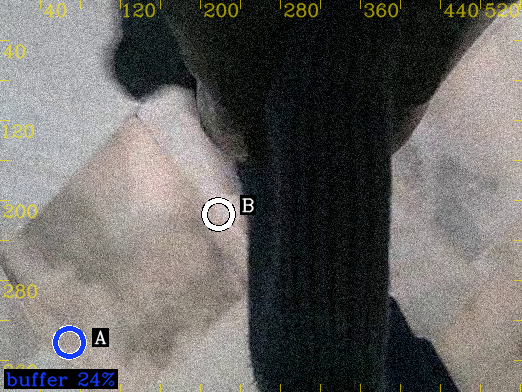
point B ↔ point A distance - 30.9 cm
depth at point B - 74.2 cm
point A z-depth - 81.7 cm
